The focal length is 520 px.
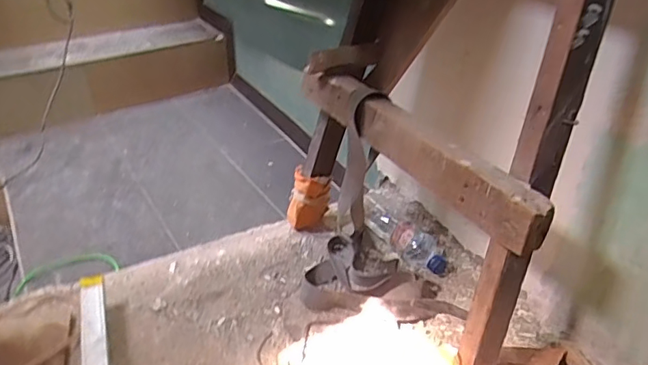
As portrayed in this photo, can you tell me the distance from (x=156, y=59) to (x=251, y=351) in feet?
4.215

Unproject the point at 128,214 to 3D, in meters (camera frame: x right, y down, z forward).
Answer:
(-0.503, 0.084, 1.349)

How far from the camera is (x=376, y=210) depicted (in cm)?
106.4

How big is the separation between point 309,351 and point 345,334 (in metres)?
0.065

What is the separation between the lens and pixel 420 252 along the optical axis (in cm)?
98.0

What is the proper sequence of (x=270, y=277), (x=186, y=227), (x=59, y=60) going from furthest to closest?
(x=59, y=60) → (x=186, y=227) → (x=270, y=277)

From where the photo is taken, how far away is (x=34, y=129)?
5.598ft

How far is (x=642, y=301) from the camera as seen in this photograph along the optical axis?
0.687 metres

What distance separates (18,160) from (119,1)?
696 millimetres

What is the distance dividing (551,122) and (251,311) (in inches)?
22.18

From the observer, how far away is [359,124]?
2.449 feet

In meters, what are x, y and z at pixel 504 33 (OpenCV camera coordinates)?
(0.287, -0.236, 0.830)

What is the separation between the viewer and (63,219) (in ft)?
4.368

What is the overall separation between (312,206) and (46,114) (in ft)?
3.825

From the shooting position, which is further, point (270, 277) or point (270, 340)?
point (270, 277)

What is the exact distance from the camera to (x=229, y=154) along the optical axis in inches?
64.10

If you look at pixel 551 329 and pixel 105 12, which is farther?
pixel 105 12

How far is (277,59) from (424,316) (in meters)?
1.007

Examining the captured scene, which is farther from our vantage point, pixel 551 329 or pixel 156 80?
pixel 156 80

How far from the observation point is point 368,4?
32.58 inches

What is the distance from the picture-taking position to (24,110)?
1.671 metres

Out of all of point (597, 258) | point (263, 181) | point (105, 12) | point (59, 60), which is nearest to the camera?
point (597, 258)

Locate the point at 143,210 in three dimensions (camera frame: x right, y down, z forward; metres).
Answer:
(-0.470, 0.072, 1.366)
